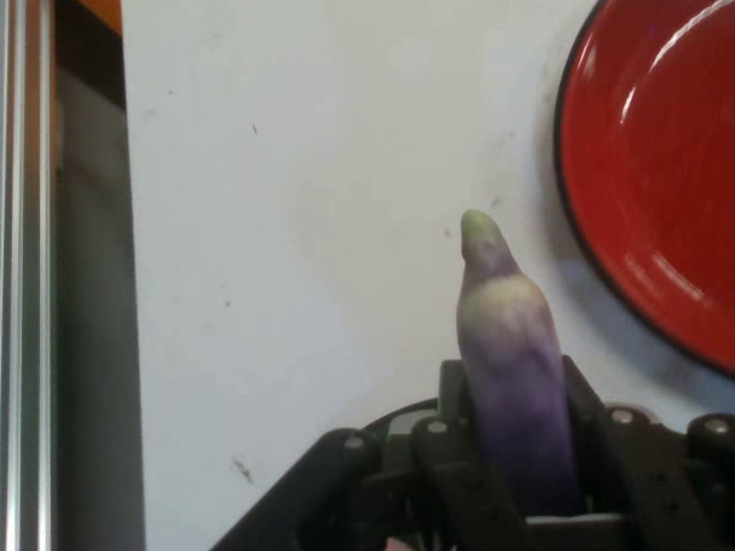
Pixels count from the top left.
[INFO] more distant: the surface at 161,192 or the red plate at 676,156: the surface at 161,192
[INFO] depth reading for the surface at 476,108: 388mm
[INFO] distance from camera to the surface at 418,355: 366mm
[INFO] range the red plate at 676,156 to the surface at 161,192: 286mm
